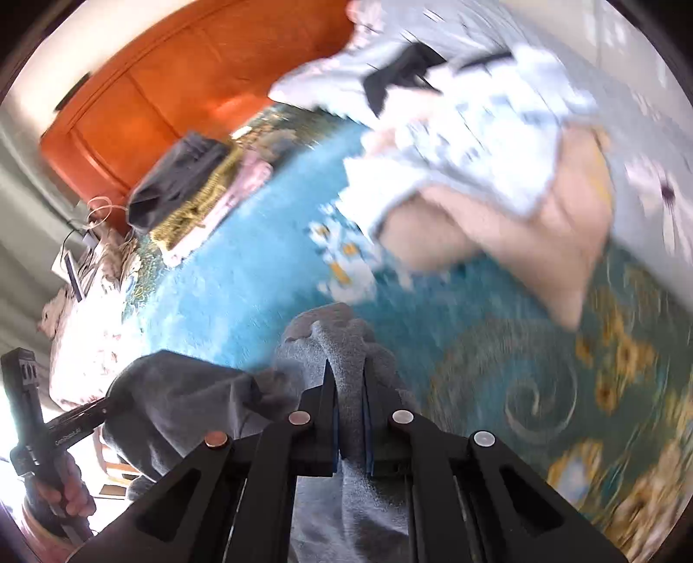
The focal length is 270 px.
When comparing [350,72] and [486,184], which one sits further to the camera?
[350,72]

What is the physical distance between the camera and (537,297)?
23.8cm

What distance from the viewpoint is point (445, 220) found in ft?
0.795

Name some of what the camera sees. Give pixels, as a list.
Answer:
- grey garment (328, 346)

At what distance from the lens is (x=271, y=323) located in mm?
348

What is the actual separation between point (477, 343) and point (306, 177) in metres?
0.423

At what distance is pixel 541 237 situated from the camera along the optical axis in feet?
0.759

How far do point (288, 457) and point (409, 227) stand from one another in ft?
0.812

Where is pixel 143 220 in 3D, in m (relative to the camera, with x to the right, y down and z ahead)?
(-0.382, -0.140, 0.384)

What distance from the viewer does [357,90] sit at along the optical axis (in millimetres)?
472

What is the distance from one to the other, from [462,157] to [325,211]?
0.232 metres

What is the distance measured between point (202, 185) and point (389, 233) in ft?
1.246

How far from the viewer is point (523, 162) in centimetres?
22.1

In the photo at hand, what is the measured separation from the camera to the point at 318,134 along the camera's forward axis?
56.4 cm

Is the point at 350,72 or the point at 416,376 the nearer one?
the point at 416,376

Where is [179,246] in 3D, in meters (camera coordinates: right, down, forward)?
(-0.338, -0.097, 0.462)

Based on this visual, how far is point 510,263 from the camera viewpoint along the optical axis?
0.753 feet

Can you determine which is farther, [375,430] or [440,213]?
[440,213]
